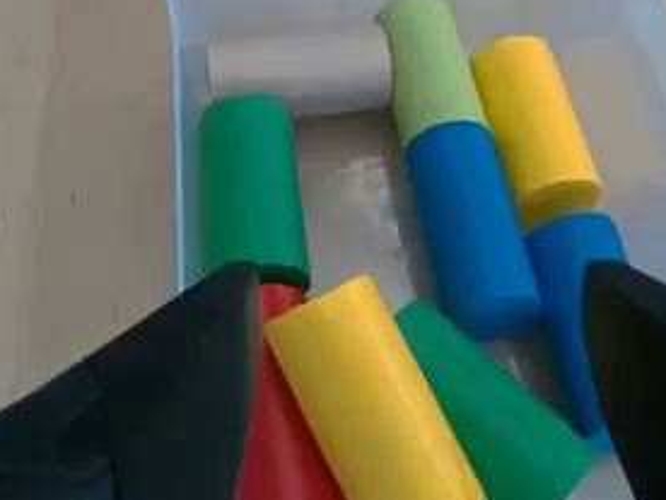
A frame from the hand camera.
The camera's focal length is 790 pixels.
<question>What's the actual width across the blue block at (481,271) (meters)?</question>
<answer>Maybe 0.027 m.</answer>
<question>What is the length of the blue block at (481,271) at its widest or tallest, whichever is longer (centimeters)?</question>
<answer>I'd say 6.7 cm.</answer>
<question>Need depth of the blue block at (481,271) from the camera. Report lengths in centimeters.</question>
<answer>22.2 cm or so.</answer>
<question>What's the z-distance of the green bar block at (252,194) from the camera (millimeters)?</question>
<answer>That's 229 mm.</answer>
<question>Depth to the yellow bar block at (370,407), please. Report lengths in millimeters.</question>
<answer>It's roughly 178 mm from the lens.</answer>
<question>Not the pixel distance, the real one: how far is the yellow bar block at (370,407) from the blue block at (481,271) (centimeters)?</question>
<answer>The distance is about 6.1 cm.</answer>
